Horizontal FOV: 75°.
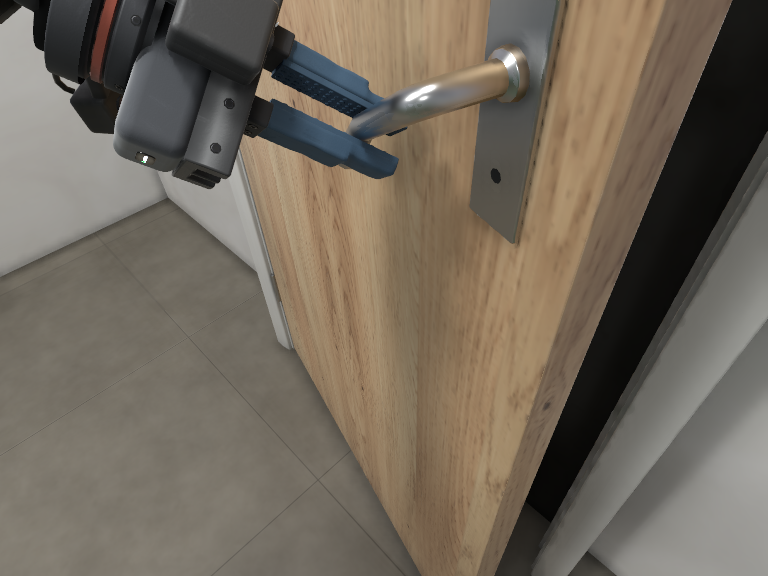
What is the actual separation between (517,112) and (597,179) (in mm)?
51

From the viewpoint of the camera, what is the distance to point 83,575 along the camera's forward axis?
3.357ft

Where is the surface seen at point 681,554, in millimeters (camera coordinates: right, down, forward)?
(476, 427, 801)

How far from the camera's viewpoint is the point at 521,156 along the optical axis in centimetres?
24.6

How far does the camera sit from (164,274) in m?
1.65

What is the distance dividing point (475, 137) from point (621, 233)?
9.4cm

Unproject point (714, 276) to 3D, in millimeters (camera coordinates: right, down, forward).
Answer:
(262, -9, 396)

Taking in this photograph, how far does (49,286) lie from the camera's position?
162.8 centimetres

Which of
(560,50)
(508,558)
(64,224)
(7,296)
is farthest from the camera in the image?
(64,224)

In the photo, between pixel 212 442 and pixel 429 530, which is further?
pixel 212 442

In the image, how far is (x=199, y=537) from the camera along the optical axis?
1.07 metres

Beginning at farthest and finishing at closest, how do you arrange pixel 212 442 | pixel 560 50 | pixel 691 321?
1. pixel 212 442
2. pixel 691 321
3. pixel 560 50

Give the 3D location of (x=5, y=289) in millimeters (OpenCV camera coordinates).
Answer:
(-1231, 5, 1626)

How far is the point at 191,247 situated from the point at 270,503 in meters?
0.97

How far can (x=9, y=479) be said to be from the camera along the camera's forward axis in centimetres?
117.3

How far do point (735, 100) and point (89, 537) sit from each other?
4.368ft

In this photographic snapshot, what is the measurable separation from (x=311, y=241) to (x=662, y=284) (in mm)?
456

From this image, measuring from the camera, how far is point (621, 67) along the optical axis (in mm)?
186

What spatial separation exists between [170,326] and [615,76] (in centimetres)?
149.8

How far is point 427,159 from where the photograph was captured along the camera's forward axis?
1.114 ft

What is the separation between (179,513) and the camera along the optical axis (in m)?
1.10

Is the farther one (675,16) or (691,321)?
(691,321)

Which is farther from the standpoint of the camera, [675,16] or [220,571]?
[220,571]
